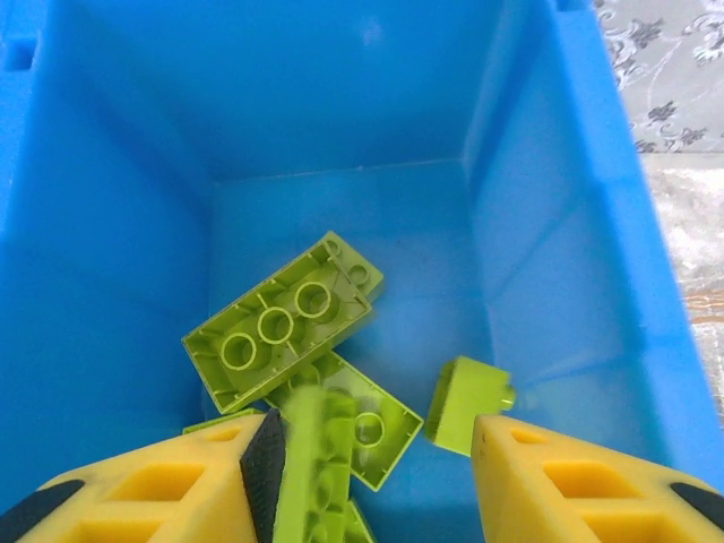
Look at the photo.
Input: the bin floor @ 436,272 or the blurred lime brick @ 312,458 nearer to camera
Output: blurred lime brick
Input: Find out if the surface at 458,412 is farther than 0.3 m from the camera
Output: no
Input: Check whether the distance from the camera to the surface at 588,279 exceeds 0.2 m.
Output: no
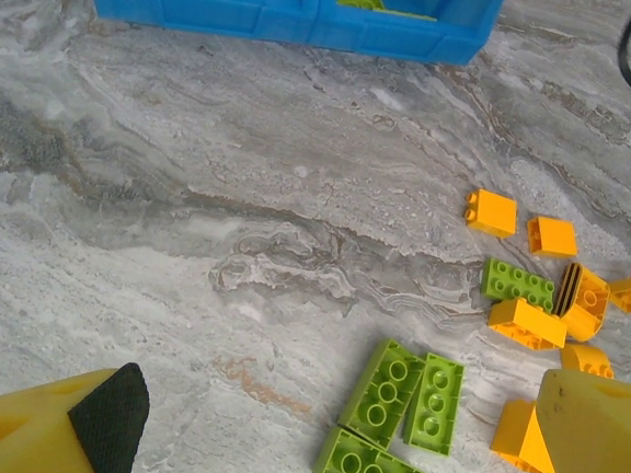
Input: the surface at 329,424 or the green studded brick @ 518,284 nearer to camera
Output: surface at 329,424
Input: Find out if the surface at 380,464 is farther than 0.1 m from the camera
Output: yes
Input: Check whether the distance from the camera to the surface at 514,264 exceeds 0.2 m.
Output: yes
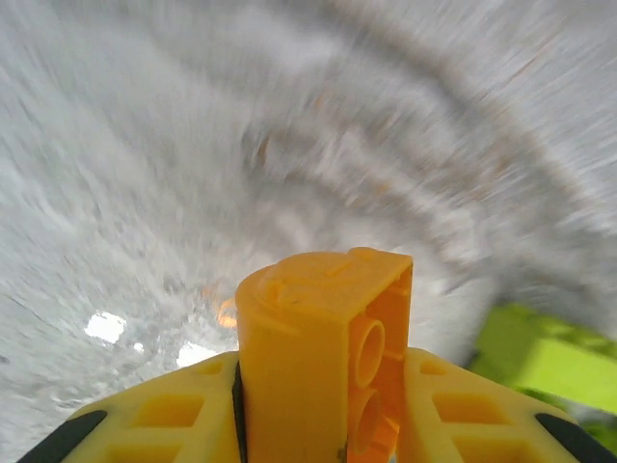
Input: the surface at 123,308 or the smooth orange brick @ 308,328 nearer to camera
Output: smooth orange brick @ 308,328
Input: Find out if the surface at 564,373 is farther than 0.055 m from the camera
Output: yes
Input: Check whether the distance from the camera to the surface at 535,195 exceeds 0.3 m.
Output: no
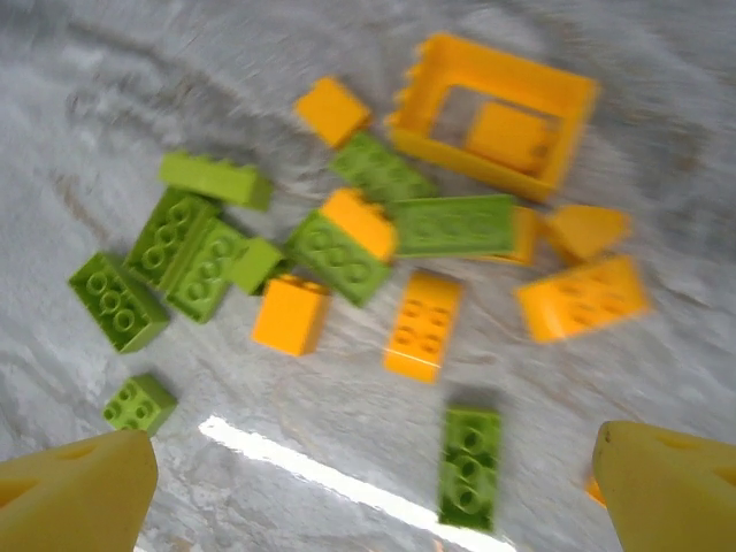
Input: the surface at 28,358 or the lone green brick @ 470,466 nearer to camera
Output: lone green brick @ 470,466
Input: Find out if the surface at 222,41 is farther than 0.2 m from the camera
Output: yes
Input: Check whether the distance from the camera to the surface at 338,452 exceeds 0.4 m.
Output: no
